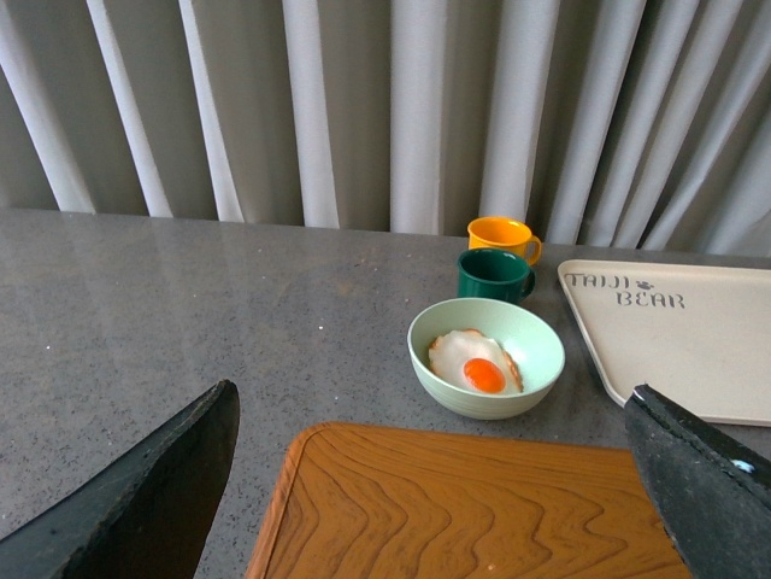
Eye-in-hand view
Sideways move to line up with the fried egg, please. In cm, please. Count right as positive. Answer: 6.3
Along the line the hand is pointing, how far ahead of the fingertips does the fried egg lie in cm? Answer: 26.0
